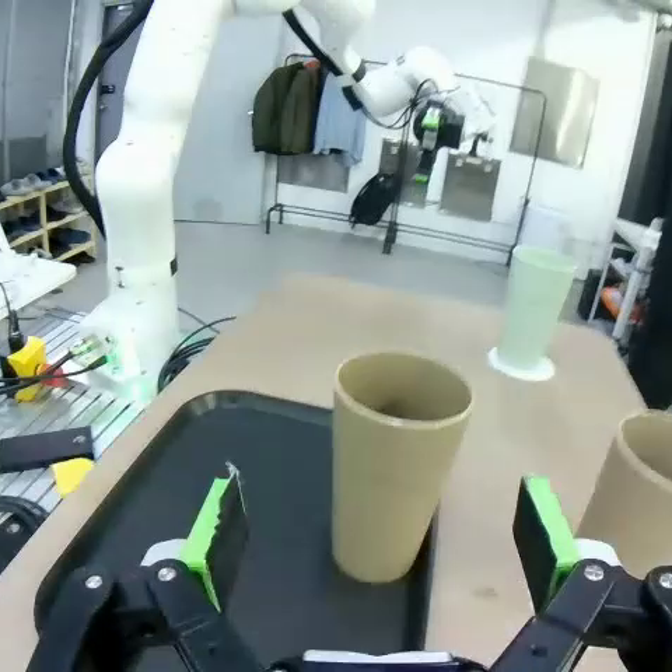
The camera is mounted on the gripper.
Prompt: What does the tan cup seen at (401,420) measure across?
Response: 0.072 meters

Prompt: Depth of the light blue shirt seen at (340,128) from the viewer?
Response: 3.664 meters

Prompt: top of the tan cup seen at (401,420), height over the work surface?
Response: 0.157 meters

